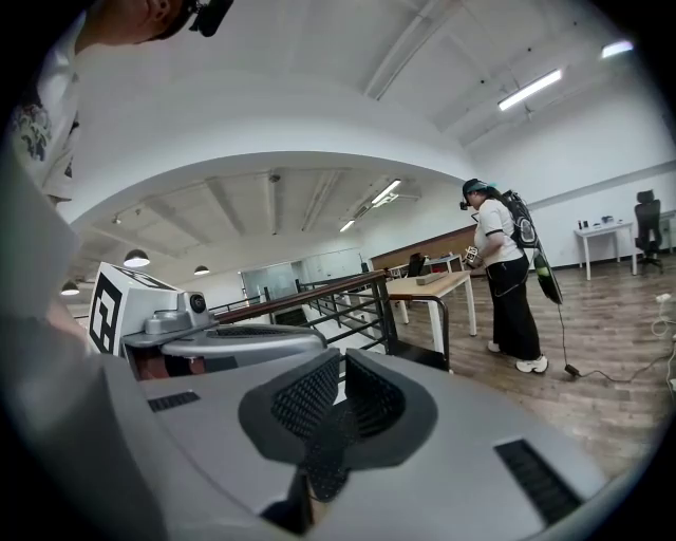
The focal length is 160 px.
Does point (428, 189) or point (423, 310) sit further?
point (428, 189)

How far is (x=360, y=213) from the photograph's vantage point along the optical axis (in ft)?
17.128

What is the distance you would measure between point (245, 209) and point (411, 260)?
4839mm

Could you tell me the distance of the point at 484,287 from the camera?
8.931ft

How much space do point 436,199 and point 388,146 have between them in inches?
133.29

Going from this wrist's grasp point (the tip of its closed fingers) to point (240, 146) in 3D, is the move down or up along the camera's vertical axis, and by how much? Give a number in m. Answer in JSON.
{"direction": "up", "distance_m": 1.051}

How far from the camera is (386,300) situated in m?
1.380

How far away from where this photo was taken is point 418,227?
4852mm

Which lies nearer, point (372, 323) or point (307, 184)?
point (372, 323)

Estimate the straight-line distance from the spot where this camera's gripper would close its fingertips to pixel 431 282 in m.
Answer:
1.662

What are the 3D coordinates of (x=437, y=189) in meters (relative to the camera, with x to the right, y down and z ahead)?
(2.760, -2.364, 3.888)

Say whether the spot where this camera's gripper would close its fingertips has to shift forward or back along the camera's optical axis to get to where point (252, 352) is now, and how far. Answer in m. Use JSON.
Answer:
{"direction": "back", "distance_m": 0.027}

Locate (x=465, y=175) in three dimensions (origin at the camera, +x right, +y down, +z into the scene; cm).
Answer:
(230.5, -179.2, 226.9)

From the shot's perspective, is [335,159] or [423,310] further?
[423,310]

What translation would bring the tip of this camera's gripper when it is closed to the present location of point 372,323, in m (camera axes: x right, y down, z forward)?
(0.266, 0.389, 1.197)

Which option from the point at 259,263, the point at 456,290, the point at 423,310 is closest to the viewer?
the point at 423,310

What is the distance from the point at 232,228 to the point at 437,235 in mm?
6859

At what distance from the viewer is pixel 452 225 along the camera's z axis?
3809mm

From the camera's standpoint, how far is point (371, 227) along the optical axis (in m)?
6.845

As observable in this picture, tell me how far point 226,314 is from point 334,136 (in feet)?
5.842

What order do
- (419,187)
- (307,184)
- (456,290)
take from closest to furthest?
1. (456,290)
2. (307,184)
3. (419,187)

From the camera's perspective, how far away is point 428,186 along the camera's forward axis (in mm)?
4114

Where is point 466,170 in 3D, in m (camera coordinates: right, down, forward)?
(2.460, -2.001, 2.358)

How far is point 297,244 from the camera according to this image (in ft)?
21.749

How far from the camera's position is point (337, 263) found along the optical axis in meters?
6.416

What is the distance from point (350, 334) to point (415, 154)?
230.2 cm

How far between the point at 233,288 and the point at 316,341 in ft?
23.664
